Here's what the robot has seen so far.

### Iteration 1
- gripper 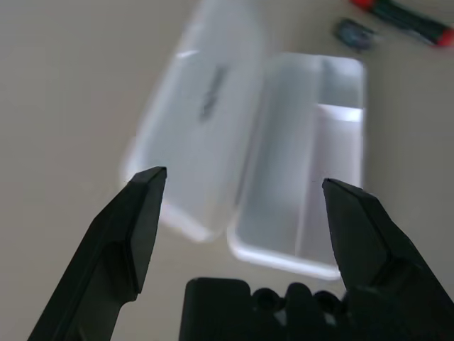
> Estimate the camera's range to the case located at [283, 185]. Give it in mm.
It's roughly 219 mm from the lens.
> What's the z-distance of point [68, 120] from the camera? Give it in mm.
289 mm from the camera.
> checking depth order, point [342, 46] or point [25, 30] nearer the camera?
Point [342, 46], it seems.

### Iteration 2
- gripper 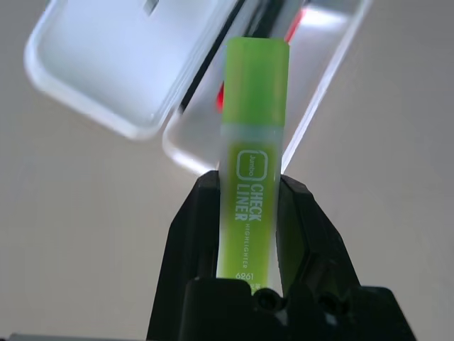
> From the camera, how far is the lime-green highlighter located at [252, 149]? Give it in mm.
Depth: 107 mm.
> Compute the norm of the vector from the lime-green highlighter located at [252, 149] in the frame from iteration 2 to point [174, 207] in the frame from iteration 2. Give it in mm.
Best guess: 111 mm.

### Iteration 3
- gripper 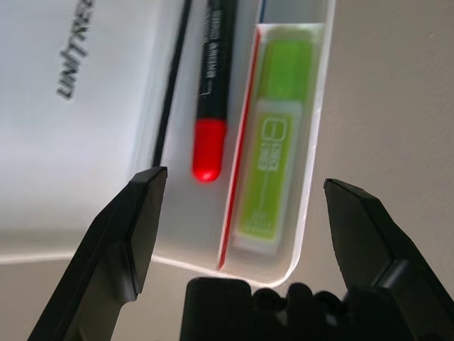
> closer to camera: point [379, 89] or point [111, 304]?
Point [111, 304] sits closer.
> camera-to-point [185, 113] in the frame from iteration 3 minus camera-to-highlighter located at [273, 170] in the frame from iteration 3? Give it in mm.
It's 25 mm deeper.
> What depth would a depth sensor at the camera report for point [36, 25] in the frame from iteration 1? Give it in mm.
396 mm or so.
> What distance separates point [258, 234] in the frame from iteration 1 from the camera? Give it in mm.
Maybe 202 mm.
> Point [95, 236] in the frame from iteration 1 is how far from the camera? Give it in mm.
The camera is 77 mm from point [95, 236] in the frame from iteration 1.
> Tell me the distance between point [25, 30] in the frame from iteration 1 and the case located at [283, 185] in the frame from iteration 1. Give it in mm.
roughly 424 mm
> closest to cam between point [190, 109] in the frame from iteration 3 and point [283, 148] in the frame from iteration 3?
Point [283, 148] in the frame from iteration 3.
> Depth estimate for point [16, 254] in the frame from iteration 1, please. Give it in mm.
It's about 222 mm away.
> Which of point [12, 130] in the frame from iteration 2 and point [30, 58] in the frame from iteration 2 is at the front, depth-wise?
Point [30, 58] in the frame from iteration 2 is closer to the camera.
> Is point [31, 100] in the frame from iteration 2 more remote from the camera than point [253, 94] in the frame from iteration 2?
Yes
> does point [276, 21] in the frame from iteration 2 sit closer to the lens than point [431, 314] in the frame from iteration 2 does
No
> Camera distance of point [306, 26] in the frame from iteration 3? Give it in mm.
Point [306, 26] in the frame from iteration 3 sits about 152 mm away.
